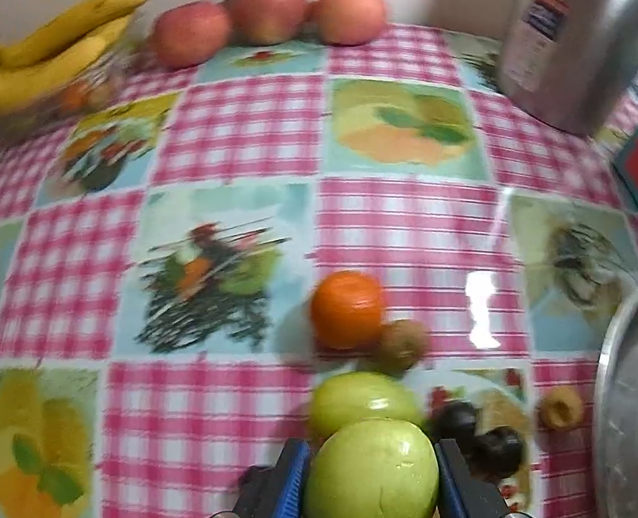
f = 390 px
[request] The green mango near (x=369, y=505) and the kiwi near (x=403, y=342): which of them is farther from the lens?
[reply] the kiwi
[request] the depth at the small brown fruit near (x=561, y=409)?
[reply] around 16.0 cm
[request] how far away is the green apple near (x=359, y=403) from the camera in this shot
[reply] around 15.3 cm
